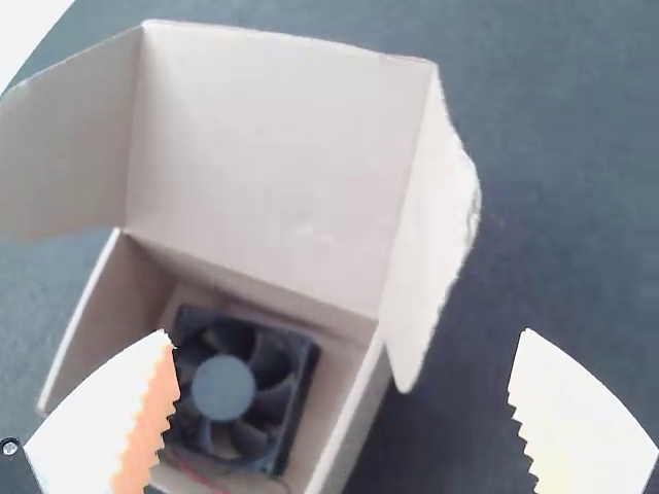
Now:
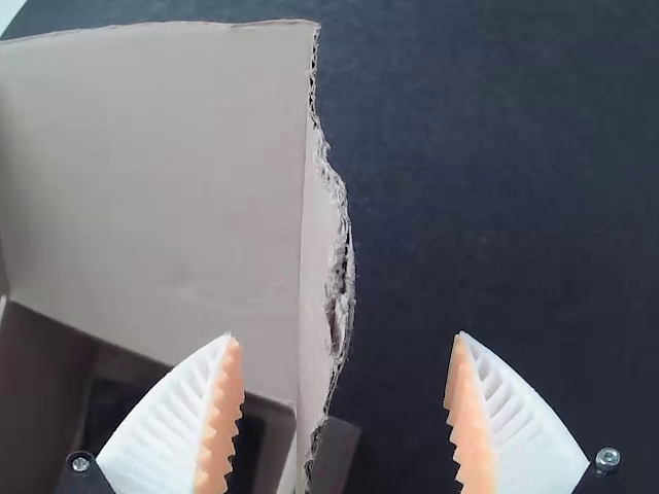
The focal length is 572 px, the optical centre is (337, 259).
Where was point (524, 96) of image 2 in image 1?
[541, 122]
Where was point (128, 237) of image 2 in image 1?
[264, 188]
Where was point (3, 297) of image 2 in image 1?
[117, 229]
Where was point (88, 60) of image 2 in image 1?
[253, 52]
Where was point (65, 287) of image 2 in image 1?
[190, 223]
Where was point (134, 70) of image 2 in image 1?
[295, 69]
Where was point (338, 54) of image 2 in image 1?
hidden
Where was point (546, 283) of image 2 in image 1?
[545, 267]
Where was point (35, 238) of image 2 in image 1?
[168, 181]
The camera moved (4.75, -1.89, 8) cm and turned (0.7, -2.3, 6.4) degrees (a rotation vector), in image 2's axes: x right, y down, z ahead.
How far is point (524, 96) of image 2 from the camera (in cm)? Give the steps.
Same point in image 1: (541, 122)
Lens distortion: too large to triangulate
Estimated depth ~ 32.2 cm
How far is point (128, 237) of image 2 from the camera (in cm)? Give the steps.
Same point in image 1: (264, 188)
Lens distortion: too large to triangulate
Estimated depth ~ 19.1 cm
